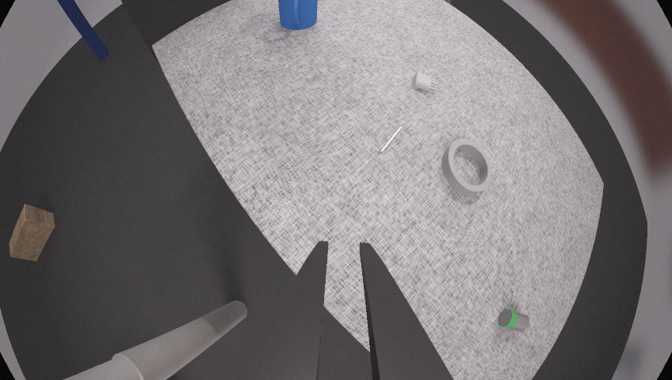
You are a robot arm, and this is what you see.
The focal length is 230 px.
Operator: So how far away from us is the spot at 135,271 in this picture?
Robot: approximately 833 millimeters
Operator: Can you tell how far the plug at 423,81 is from the camera?
Robot: approximately 396 millimeters
Operator: Distance to the mug at 303,13 exceeds distance to the spot at 393,241 by how much?
Robot: approximately 74 millimeters
Operator: Give me the range from the camera to the spot at 459,245.
Robot: approximately 330 millimeters
